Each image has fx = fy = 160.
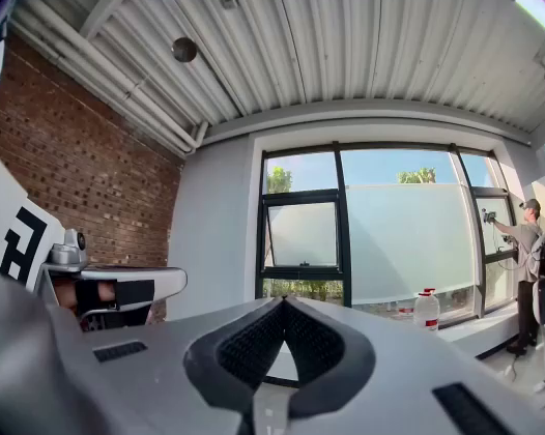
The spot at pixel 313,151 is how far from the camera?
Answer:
Measured from the camera, the spot at pixel 313,151 is 1.89 metres away.
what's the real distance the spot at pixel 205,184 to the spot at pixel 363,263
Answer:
From the spot at pixel 205,184 to the spot at pixel 363,263 it is 2.05 metres.
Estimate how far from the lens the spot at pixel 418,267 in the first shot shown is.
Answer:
Measured from the camera, the spot at pixel 418,267 in the first shot shown is 1.19 metres away.
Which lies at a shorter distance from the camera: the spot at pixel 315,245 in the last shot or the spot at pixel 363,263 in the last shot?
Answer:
Looking at the spot at pixel 315,245 in the last shot and the spot at pixel 363,263 in the last shot, the camera sits closer to the spot at pixel 363,263 in the last shot.
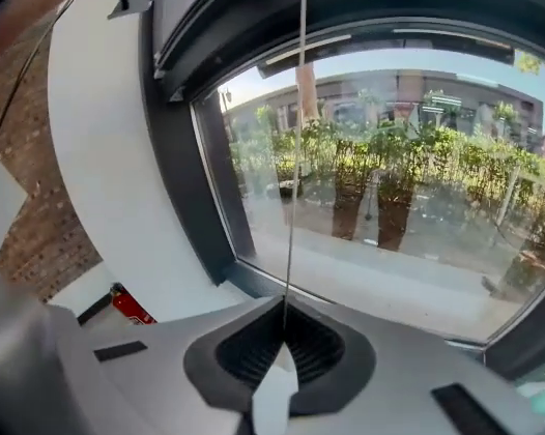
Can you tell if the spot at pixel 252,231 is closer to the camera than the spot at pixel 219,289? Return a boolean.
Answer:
True
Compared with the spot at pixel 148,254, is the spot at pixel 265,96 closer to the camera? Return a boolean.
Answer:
True
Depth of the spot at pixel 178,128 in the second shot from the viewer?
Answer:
The spot at pixel 178,128 in the second shot sits 0.38 metres from the camera.
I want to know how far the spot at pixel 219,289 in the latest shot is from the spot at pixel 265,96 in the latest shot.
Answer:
Going straight from the spot at pixel 219,289 in the latest shot to the spot at pixel 265,96 in the latest shot covers 0.71 metres.
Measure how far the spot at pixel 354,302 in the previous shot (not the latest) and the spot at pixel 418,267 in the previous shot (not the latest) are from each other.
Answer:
A string stretched from the spot at pixel 354,302 in the previous shot (not the latest) to the spot at pixel 418,267 in the previous shot (not the latest) would measure 0.77 metres.
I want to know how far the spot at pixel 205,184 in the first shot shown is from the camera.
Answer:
Looking through the camera, the spot at pixel 205,184 in the first shot shown is about 1.92 metres away.
